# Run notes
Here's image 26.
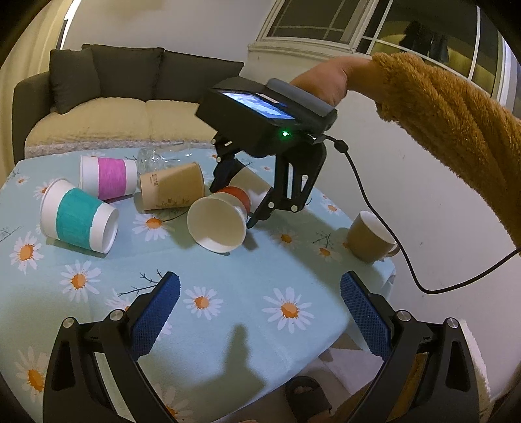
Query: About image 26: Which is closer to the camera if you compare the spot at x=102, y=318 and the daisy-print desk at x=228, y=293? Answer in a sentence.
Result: Of the two, the spot at x=102, y=318 and the daisy-print desk at x=228, y=293, the one nearest the camera is the spot at x=102, y=318.
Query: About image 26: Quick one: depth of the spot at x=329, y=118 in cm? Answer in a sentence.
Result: The spot at x=329, y=118 appears at a camera distance of 17.1 cm.
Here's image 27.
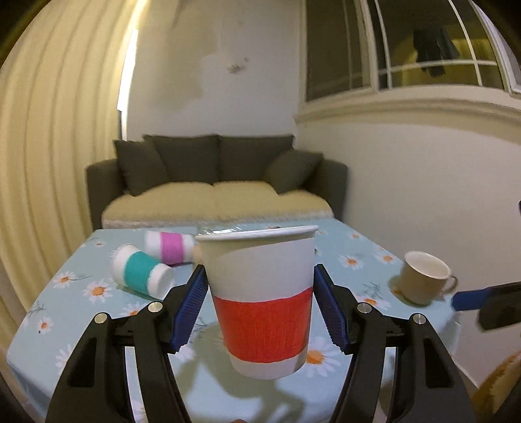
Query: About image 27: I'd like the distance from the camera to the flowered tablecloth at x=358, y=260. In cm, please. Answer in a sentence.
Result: The flowered tablecloth at x=358, y=260 is at a depth of 41.1 cm.
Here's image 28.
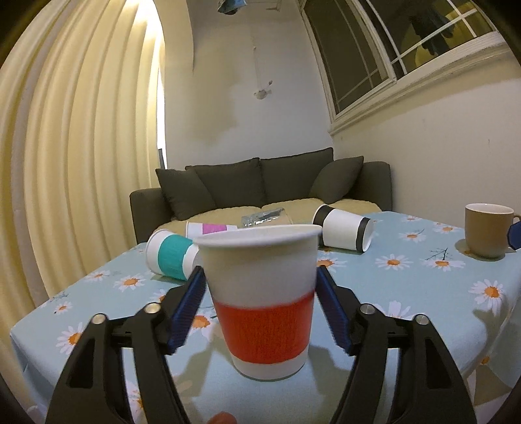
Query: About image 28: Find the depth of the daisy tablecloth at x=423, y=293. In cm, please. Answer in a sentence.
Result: The camera depth at the daisy tablecloth at x=423, y=293 is 14.4 cm.
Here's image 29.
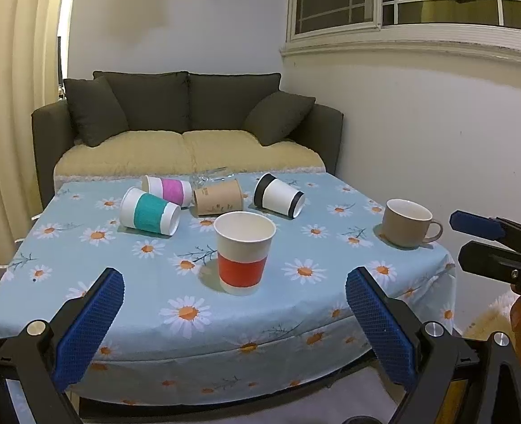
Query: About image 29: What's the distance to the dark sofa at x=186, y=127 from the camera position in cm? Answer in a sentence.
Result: The dark sofa at x=186, y=127 lies at roughly 144.6 cm from the camera.
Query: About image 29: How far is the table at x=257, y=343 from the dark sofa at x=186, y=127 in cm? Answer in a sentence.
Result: distance from the table at x=257, y=343 to the dark sofa at x=186, y=127 is roughly 134.7 cm
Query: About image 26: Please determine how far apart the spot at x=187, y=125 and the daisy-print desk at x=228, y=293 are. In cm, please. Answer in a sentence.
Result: The spot at x=187, y=125 and the daisy-print desk at x=228, y=293 sit about 73.2 cm from each other.
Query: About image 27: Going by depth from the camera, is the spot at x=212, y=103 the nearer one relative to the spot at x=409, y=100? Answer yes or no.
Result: no
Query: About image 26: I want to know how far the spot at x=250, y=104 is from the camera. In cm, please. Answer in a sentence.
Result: Looking through the camera, the spot at x=250, y=104 is about 13.6 cm away.
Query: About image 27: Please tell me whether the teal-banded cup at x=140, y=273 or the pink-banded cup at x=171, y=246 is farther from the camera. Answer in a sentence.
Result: Looking at the teal-banded cup at x=140, y=273 and the pink-banded cup at x=171, y=246, the one further back is the pink-banded cup.
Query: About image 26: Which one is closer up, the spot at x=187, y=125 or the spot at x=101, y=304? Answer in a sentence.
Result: Weighing the spot at x=187, y=125 against the spot at x=101, y=304 for camera distance, the nearer is the spot at x=101, y=304.
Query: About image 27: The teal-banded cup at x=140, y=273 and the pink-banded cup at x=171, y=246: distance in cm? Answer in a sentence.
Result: The distance from the teal-banded cup at x=140, y=273 to the pink-banded cup at x=171, y=246 is 9.6 cm.
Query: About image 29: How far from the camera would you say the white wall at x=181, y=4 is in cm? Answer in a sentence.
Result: The white wall at x=181, y=4 lies at roughly 125.3 cm from the camera.
